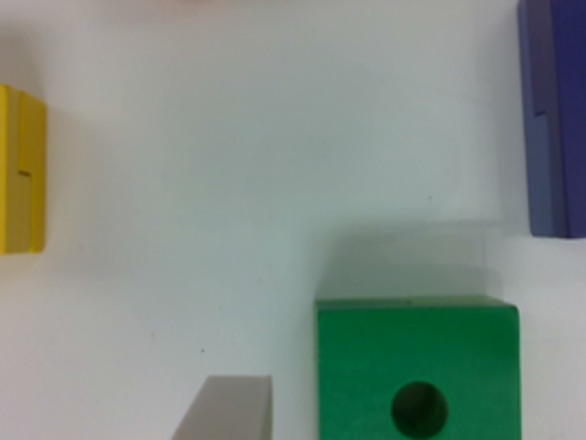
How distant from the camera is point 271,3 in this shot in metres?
0.22

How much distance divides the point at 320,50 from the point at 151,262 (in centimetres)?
8.9

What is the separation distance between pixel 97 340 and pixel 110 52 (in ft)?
0.31

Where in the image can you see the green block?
[361, 383]

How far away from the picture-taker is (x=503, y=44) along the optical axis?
0.708 feet

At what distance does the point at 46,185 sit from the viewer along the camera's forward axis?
216mm

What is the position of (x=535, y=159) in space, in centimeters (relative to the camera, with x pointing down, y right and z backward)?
(-1.9, 7.6, -20.7)

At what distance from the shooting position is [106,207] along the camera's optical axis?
0.22 meters

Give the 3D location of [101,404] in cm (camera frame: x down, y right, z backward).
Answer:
(6.0, -6.2, -21.6)

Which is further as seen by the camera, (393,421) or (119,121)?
(119,121)

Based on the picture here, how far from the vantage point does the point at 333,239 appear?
216 millimetres

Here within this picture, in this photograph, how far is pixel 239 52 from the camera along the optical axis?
0.709 ft

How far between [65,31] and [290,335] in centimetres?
12.3

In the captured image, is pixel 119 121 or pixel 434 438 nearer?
pixel 434 438

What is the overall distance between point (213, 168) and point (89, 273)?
0.05m

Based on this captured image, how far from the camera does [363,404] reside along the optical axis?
0.612ft

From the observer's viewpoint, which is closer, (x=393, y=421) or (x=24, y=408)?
(x=393, y=421)

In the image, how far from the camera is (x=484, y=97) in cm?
21.6
